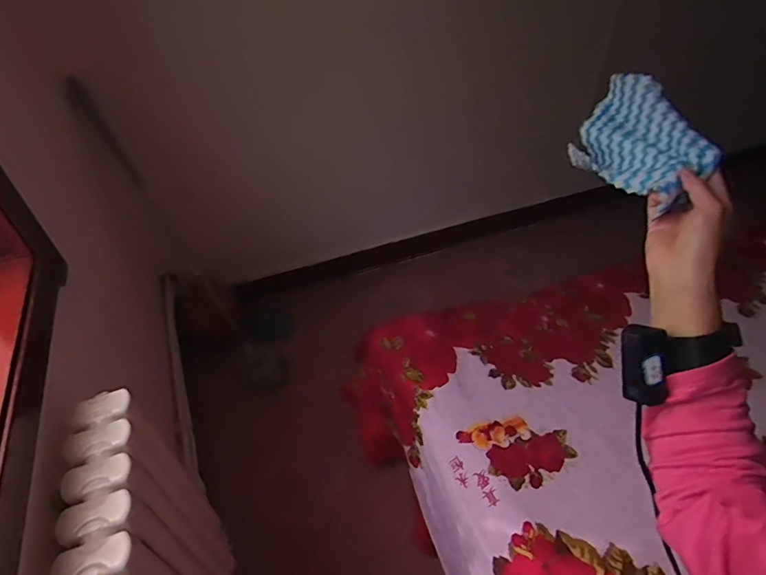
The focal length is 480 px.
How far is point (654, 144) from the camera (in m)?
0.539
